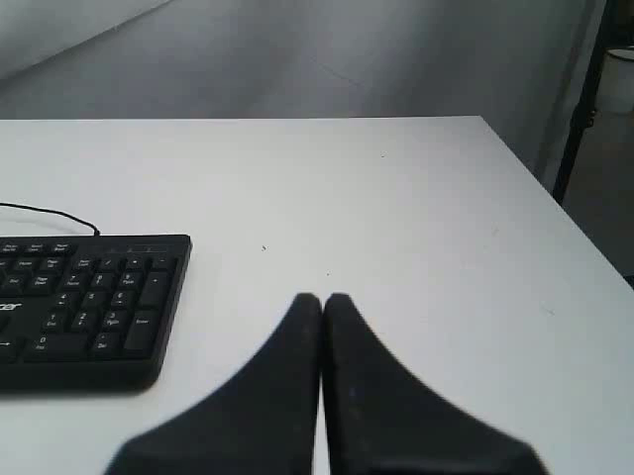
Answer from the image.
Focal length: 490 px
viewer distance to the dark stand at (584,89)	97.3 cm
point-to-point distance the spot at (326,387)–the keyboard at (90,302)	28.8 cm
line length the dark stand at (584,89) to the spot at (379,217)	72.4 cm
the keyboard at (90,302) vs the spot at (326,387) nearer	the spot at (326,387)
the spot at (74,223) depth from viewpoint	46.0 cm
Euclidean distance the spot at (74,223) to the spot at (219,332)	20.6 cm
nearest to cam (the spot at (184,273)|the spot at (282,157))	the spot at (184,273)
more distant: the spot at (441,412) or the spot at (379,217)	the spot at (379,217)
